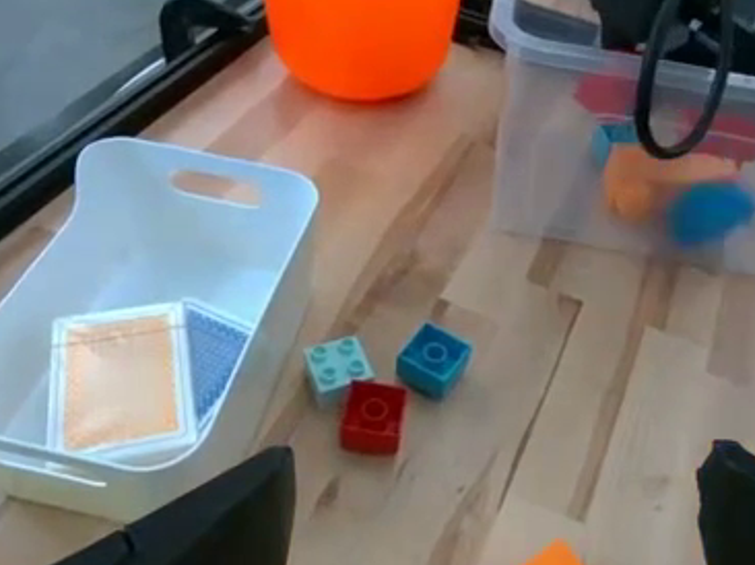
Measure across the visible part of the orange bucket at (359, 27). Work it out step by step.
True size ≈ 14.4 cm
Edges: (273, 39), (450, 39)
Apparent size = 450 − 273 = 177 px
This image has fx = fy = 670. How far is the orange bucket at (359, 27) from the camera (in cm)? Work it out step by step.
Depth = focal length × true size / apparent size = 670 × 14.4 / 177 = 54.5 cm
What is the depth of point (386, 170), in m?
0.515
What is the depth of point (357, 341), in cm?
38.5
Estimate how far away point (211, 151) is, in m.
0.508
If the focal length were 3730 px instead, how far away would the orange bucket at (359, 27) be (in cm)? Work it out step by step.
Depth = focal length × true size / apparent size = 3730 × 14.4 / 177 = 303.5 cm
